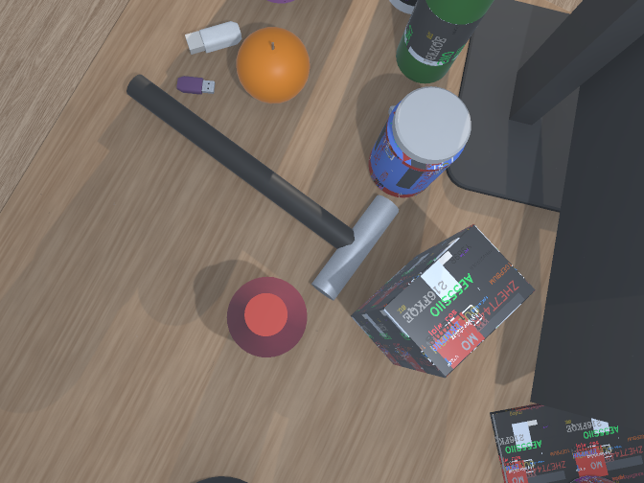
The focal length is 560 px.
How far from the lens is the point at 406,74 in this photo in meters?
0.591

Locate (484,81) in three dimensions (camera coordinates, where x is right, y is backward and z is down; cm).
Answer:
(17.1, -59.1, -16.8)

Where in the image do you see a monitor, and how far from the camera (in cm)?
[620, 200], 39.0 cm

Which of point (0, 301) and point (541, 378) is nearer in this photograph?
point (541, 378)

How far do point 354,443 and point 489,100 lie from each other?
37.3 cm

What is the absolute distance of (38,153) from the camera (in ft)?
1.806

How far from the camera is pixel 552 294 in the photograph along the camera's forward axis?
1.494 feet

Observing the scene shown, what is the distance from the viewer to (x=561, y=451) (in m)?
0.533

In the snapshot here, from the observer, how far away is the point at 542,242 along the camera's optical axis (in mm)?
577

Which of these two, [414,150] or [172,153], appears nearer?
[414,150]

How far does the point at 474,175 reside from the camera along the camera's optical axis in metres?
0.573

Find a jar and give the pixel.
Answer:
[419,141]

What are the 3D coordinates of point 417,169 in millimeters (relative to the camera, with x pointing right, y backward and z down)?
(80, -473, -61)

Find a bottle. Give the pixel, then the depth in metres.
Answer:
[266, 316], 0.388 metres

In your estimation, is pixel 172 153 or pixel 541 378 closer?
pixel 541 378

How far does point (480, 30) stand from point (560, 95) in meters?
0.133

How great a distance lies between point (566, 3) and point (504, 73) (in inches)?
42.67

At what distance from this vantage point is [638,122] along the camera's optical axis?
15.41 inches

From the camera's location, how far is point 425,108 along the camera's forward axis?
45.8 cm

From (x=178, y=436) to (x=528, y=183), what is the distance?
0.425 meters

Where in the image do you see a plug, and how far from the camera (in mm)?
(195, 85), 567 mm
